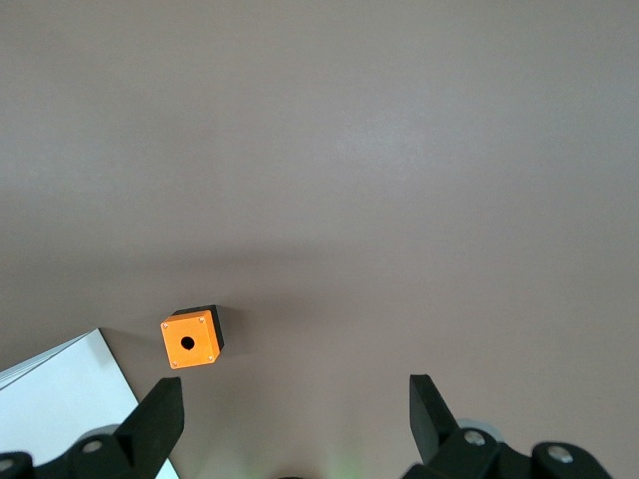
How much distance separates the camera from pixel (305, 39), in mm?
About 595 millimeters.
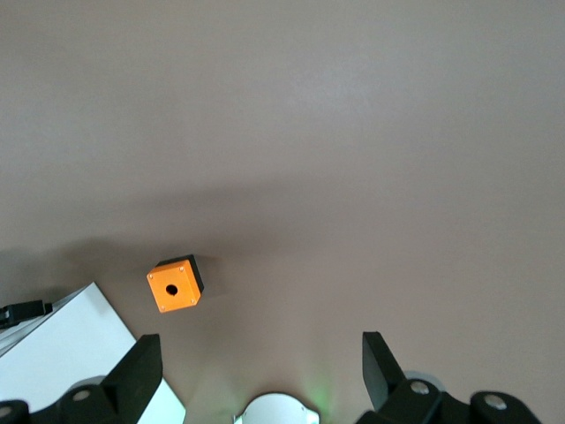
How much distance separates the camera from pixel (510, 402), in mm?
About 93 millimeters.
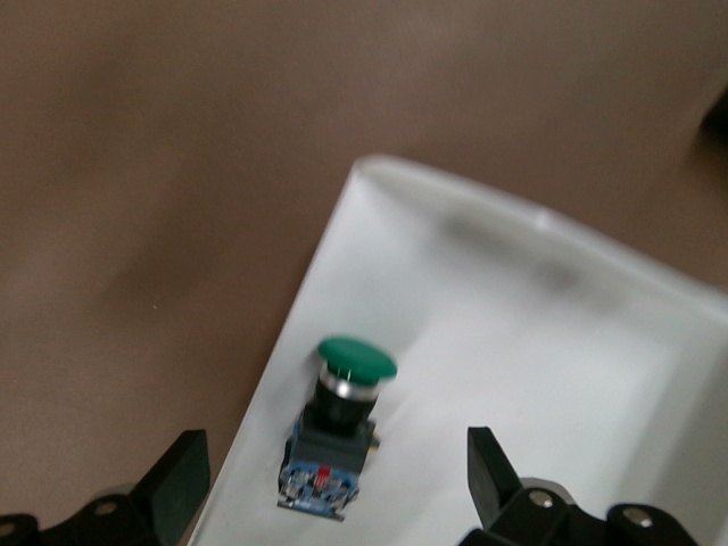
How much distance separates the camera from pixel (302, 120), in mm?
About 285 millimeters.
